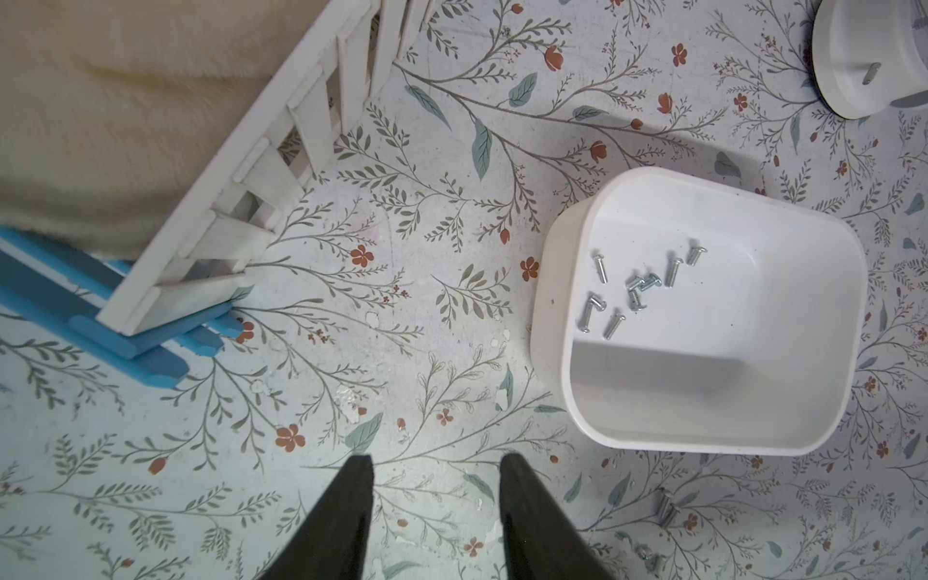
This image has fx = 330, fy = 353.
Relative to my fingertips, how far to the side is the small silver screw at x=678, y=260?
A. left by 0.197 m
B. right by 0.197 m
B
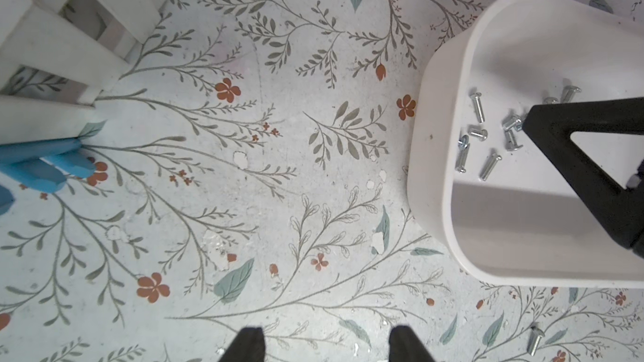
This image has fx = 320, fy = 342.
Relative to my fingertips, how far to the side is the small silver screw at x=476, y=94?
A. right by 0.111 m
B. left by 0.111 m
A
